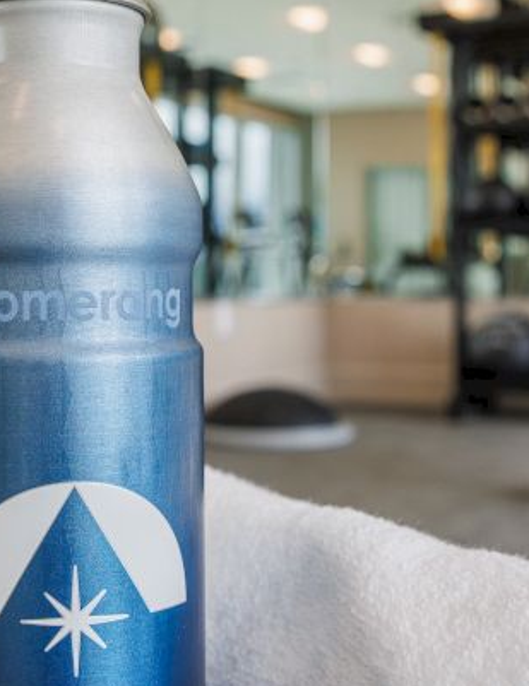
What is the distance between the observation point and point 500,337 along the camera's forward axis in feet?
13.0

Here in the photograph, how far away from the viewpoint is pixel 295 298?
5.61 meters

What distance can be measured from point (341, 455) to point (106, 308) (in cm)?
301

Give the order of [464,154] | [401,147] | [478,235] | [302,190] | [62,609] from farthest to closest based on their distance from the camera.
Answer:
[401,147] > [302,190] > [478,235] > [464,154] > [62,609]

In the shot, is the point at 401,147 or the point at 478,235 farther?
the point at 401,147

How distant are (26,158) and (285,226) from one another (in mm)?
5832

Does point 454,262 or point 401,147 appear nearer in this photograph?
point 454,262

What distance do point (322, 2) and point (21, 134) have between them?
6.14 m

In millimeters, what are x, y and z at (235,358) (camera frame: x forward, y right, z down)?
(4950, -127, 68)

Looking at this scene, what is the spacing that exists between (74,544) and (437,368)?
16.4ft

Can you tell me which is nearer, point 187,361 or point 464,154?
point 187,361

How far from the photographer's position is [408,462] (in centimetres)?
321

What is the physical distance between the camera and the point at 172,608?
1.07 ft

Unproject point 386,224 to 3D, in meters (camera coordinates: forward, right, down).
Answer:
(7.78, 0.83, -0.81)

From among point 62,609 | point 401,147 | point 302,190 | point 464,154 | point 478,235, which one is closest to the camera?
point 62,609

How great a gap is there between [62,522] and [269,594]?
12cm

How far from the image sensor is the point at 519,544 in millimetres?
2106

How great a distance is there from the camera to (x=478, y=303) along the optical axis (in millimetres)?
5053

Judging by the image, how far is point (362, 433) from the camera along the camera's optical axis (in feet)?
12.7

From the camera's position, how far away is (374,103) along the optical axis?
7.94 metres

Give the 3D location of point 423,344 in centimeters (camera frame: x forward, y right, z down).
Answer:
(527, 75, 1)

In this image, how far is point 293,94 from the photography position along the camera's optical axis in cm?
599

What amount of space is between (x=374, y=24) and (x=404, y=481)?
5.21 m
